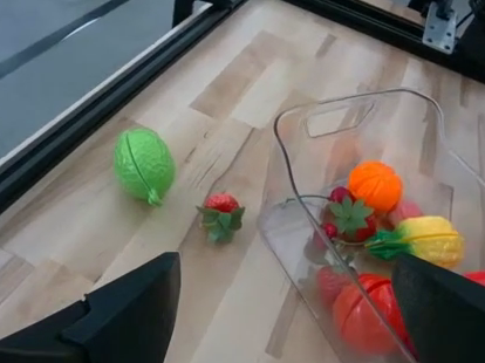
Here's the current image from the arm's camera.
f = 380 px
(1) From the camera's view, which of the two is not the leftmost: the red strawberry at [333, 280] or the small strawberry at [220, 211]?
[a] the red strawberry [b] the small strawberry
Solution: a
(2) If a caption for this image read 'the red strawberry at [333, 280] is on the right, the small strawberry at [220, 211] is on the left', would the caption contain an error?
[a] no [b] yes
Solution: a
